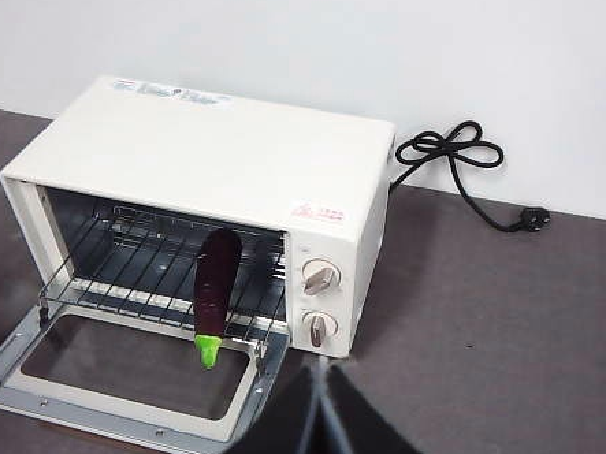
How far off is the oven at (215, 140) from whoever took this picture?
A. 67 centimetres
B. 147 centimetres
A
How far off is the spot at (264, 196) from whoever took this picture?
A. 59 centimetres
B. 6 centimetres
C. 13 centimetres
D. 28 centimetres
A
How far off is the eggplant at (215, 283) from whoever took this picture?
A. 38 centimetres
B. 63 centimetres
B
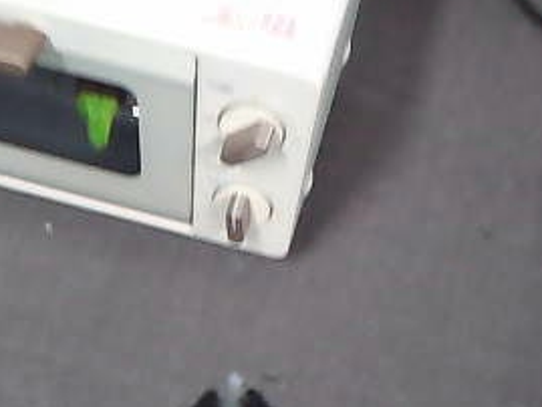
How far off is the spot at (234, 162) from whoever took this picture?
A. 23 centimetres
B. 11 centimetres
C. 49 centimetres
C
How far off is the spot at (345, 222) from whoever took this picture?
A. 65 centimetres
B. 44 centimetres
A
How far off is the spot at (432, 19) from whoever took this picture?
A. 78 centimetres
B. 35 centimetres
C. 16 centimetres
A
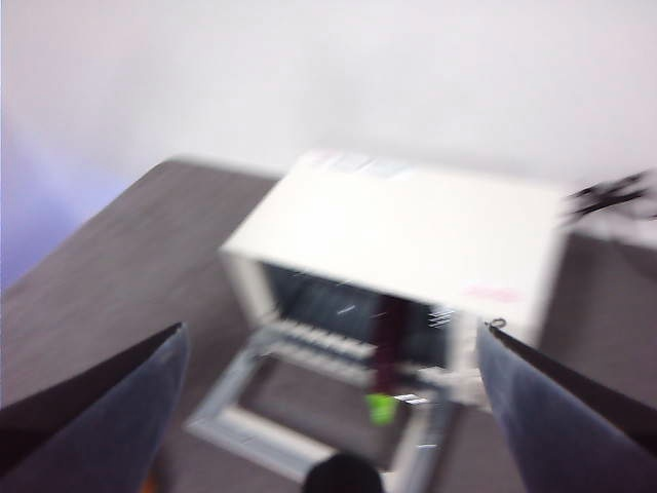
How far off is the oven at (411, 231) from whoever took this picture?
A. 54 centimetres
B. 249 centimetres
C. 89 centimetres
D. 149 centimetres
A
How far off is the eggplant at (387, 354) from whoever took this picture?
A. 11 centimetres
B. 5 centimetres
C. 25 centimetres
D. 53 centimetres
D
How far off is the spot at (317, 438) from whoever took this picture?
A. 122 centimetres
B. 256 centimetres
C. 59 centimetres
C
